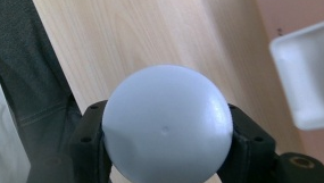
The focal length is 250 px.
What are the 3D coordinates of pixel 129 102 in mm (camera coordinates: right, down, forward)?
(-11, 4, 81)

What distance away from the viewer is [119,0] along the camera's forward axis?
228 mm

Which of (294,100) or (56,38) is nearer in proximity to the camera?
(294,100)

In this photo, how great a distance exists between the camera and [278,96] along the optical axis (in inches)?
8.80

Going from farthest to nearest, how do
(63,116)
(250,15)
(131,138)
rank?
1. (63,116)
2. (250,15)
3. (131,138)

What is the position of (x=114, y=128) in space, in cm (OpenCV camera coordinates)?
(-1.6, 1.2, 8.1)

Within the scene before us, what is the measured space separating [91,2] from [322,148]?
0.797 feet

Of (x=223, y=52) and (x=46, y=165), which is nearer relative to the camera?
(x=46, y=165)

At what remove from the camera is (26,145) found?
0.970 ft

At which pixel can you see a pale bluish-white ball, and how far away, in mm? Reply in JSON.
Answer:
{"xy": [166, 134], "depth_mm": 79}

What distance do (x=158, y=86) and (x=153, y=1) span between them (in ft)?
0.538

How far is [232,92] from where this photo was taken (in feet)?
0.744

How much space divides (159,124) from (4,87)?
0.969 ft

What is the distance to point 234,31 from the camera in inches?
8.76

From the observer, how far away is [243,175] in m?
0.077

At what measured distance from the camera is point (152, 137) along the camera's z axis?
7.9cm

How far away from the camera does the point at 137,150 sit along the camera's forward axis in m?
0.080

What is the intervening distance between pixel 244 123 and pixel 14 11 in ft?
1.032
